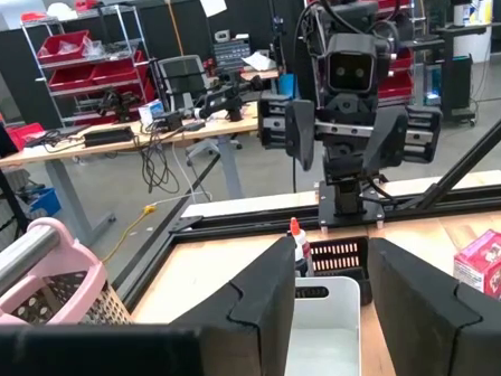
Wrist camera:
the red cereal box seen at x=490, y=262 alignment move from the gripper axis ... Right 7.4 inches, down 5.5 inches.
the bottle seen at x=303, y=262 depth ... 19.6 inches.
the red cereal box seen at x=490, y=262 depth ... 14.8 inches.
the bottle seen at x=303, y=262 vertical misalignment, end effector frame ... Down 8.0 inches.
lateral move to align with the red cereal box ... Right 7.4 inches.
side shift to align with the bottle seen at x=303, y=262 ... Left 0.3 inches.
